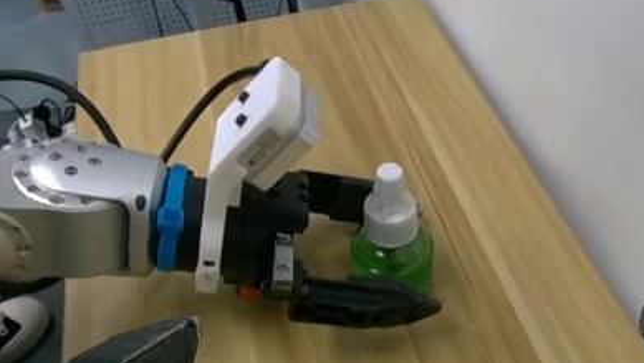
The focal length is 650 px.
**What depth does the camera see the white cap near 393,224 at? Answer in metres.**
0.349

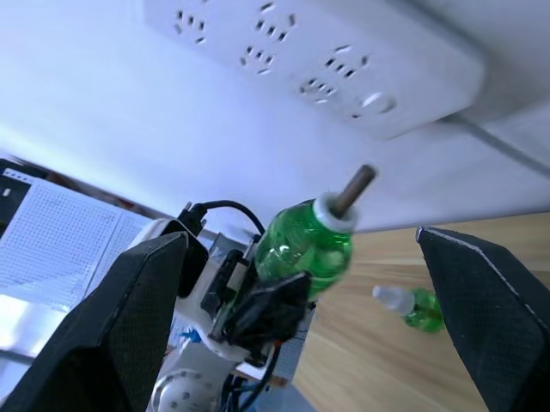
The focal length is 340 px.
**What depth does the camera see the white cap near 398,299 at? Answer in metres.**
0.328

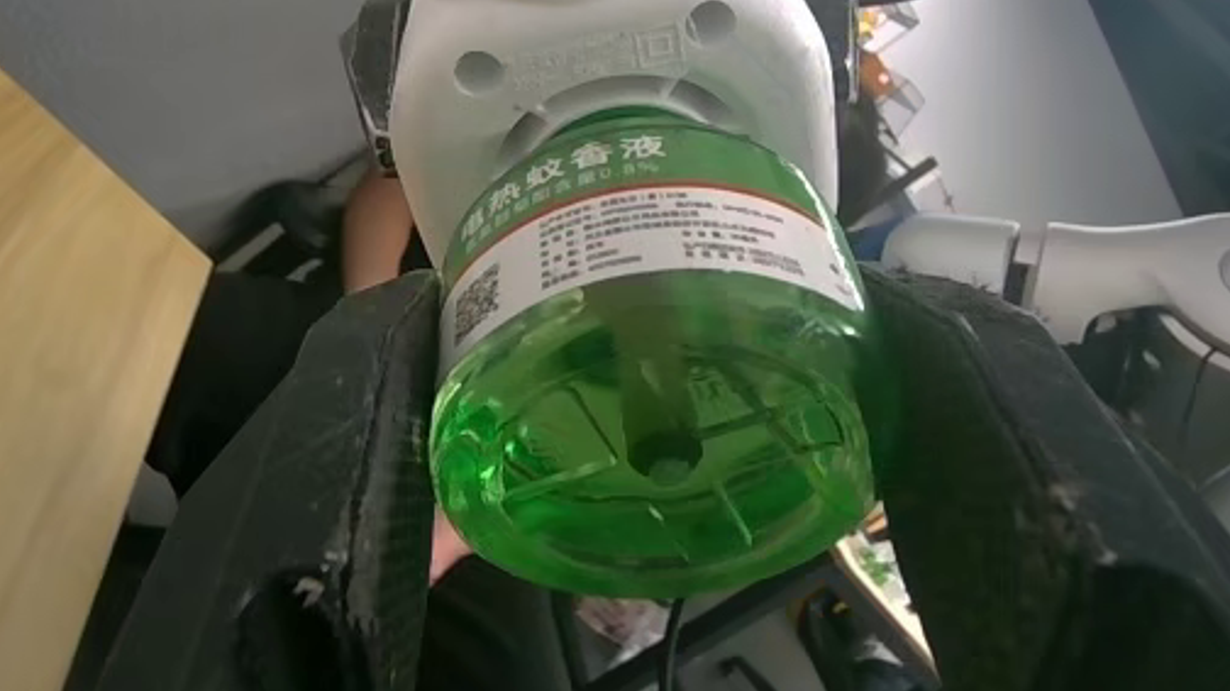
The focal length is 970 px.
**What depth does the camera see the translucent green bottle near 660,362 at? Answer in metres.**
0.078

